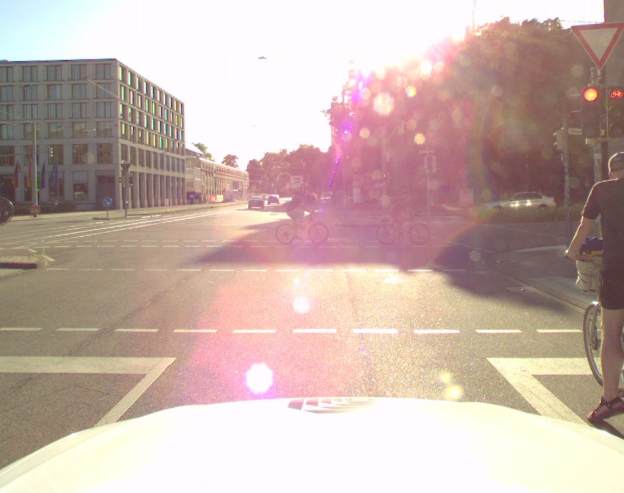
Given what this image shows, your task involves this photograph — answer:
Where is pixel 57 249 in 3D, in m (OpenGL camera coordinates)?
(-7.44, -0.07, -16.08)

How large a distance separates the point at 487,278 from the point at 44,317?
7357 mm

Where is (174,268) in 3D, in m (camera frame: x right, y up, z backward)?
(-2.94, -0.44, -11.77)

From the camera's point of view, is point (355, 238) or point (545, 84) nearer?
point (355, 238)

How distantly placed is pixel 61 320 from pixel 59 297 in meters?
1.74

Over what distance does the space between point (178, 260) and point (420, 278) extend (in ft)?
19.7

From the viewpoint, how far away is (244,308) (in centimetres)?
768

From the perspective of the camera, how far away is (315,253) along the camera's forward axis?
47.5ft

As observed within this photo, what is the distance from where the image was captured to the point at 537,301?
791cm

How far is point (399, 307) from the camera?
758 centimetres

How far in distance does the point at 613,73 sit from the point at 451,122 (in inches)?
1129

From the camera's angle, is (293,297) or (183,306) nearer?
(183,306)

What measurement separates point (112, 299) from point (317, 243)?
948cm

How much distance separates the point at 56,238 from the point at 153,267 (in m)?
11.5

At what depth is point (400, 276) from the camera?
10.6 meters

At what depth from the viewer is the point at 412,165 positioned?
44109 mm

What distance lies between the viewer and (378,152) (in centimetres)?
4771

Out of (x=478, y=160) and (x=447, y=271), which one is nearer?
(x=447, y=271)

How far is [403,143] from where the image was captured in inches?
1725

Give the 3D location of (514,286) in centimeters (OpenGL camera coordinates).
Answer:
(348, -66, -933)

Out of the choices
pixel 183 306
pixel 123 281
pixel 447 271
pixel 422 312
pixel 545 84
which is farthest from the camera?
pixel 545 84

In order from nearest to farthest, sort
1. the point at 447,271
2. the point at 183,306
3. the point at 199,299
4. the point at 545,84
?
the point at 183,306 < the point at 199,299 < the point at 447,271 < the point at 545,84

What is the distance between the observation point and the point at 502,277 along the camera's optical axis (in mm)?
10231
